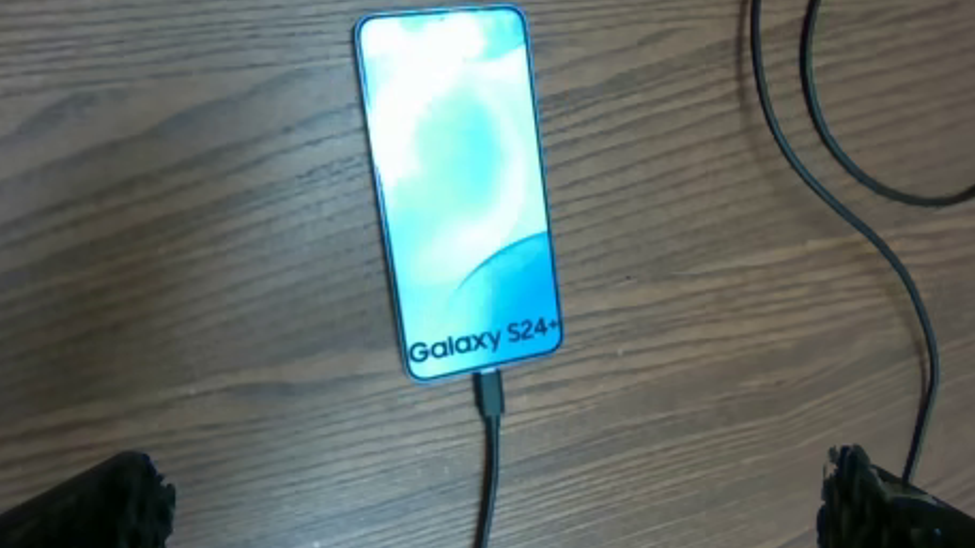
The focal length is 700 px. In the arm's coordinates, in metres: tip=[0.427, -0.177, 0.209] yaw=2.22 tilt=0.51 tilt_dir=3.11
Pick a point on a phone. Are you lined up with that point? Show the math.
Phone: pixel (445, 65)
Spot straight below the gripper: (332, 292)
Error right in the image: about 0.047 m
Error up in the image: about 0.097 m
Image right, in the arm's axes = (cos(yaw), sin(yaw)) = (cos(2.22), sin(2.22)) = (-0.605, 0.797)
Image up, in the arm's axes = (-sin(yaw), cos(yaw)) = (-0.797, -0.605)
Move = error right * image right + error up * image up = 0.047 * (-0.605, 0.797) + 0.097 * (-0.797, -0.605) = (-0.106, -0.021) m
New position = tip + move = (0.427, -0.177) + (-0.106, -0.021) = (0.321, -0.198) m
Distance to move = sqrt((-0.106)^2 + (-0.021)^2) = 0.108 m
Lined up (within 0.02 m)? 0.108 >= 0.02, so no
